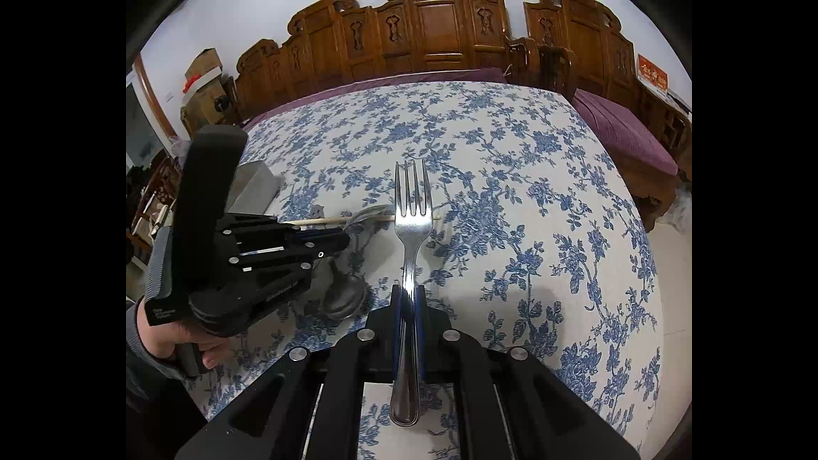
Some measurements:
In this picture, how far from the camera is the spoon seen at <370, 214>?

9.0 inches

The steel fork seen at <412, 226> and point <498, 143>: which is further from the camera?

point <498, 143>

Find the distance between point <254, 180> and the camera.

10.1 inches

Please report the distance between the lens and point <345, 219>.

9.1 inches

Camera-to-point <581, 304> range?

5.4 inches

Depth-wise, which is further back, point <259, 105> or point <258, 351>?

point <259, 105>

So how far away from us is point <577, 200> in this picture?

7.6 inches

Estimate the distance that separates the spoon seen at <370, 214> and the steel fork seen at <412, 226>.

3.6 inches

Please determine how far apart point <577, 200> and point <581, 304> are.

4.9 inches

